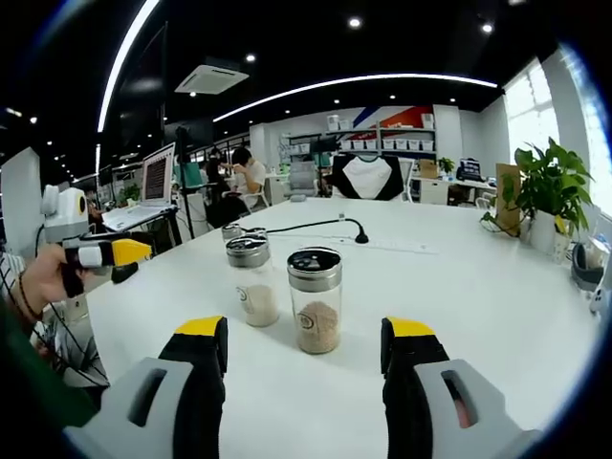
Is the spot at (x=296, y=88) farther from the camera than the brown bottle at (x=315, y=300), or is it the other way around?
spot at (x=296, y=88)
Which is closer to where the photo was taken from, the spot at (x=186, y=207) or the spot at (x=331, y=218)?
spot at (x=331, y=218)
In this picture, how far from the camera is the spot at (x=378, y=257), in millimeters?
431
